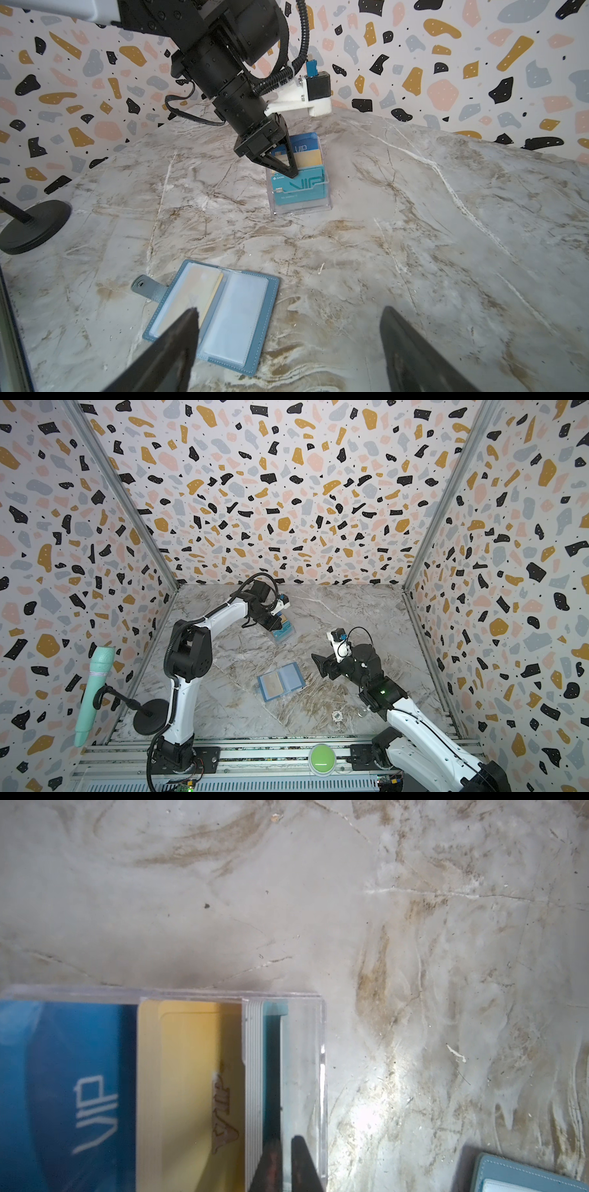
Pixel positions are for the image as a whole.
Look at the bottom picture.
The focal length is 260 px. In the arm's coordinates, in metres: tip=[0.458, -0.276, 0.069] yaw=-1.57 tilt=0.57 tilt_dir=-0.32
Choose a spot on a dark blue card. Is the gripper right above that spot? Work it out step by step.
Dark blue card: pixel (50, 1103)
Spot straight below the gripper: (262, 1109)
Gap right in the picture ≈ -0.067 m
Gap up in the picture ≈ 0.024 m
Picture right, in the arm's axes = (cos(yaw), sin(yaw)) = (cos(-1.57), sin(-1.57)) = (0.001, -1.000)
Picture up, in the arm's axes = (-sin(yaw), cos(yaw)) = (1.000, 0.001)
Move = gap right × picture right + gap up × picture up = -0.067 × (0.001, -1.000) + 0.024 × (1.000, 0.001) = (0.024, 0.067) m
New position = tip + move = (0.458, -0.276) + (0.024, 0.067) = (0.482, -0.209) m
Distance to move = √(0.024² + 0.067²) = 0.071 m
Lined up (within 0.02 m)? 0.071 ≥ 0.02, so no
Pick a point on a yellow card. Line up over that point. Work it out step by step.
Yellow card: pixel (191, 1083)
Spot straight below the gripper: (262, 1109)
Gap right in the picture ≈ -0.032 m
Gap up in the picture ≈ 0.025 m
Picture right, in the arm's axes = (cos(yaw), sin(yaw)) = (cos(-1.57), sin(-1.57)) = (0.001, -1.000)
Picture up, in the arm's axes = (-sin(yaw), cos(yaw)) = (1.000, 0.001)
Move = gap right × picture right + gap up × picture up = -0.032 × (0.001, -1.000) + 0.025 × (1.000, 0.001) = (0.025, 0.032) m
New position = tip + move = (0.458, -0.276) + (0.025, 0.032) = (0.483, -0.244) m
Distance to move = √(0.025² + 0.032²) = 0.041 m
Lined up before the move (within 0.02 m)? 0.041 ≥ 0.02, so no
